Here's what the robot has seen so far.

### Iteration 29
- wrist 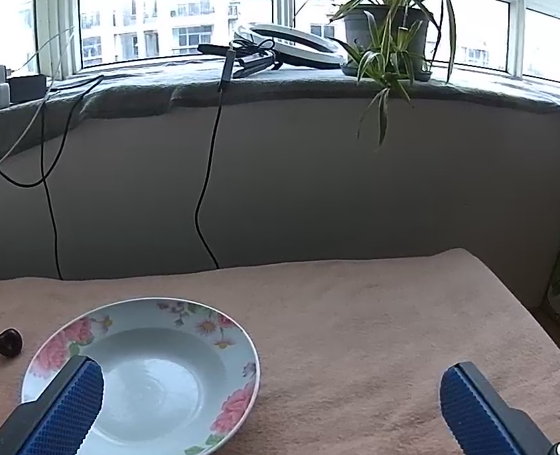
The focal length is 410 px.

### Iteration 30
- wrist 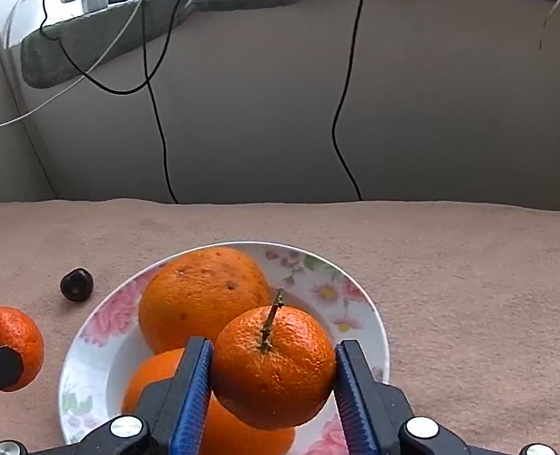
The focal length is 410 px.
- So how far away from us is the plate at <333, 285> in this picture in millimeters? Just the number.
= 235
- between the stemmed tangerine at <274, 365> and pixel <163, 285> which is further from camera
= pixel <163, 285>
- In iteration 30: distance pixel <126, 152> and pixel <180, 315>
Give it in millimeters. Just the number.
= 409
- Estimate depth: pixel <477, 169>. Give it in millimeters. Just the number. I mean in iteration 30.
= 438
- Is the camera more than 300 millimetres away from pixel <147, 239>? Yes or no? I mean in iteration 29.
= Yes.
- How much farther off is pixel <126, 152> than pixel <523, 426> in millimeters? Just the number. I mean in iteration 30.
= 369
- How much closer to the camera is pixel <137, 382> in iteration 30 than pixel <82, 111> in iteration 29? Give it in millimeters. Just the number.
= 324
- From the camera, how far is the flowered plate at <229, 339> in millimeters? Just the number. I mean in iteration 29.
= 308
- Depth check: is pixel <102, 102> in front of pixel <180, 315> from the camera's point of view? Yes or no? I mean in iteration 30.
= No.
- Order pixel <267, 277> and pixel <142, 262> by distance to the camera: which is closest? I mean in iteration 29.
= pixel <267, 277>
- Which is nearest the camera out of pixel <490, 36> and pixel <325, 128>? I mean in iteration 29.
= pixel <325, 128>
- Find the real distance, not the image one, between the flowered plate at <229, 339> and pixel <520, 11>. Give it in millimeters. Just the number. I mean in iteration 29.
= 1619
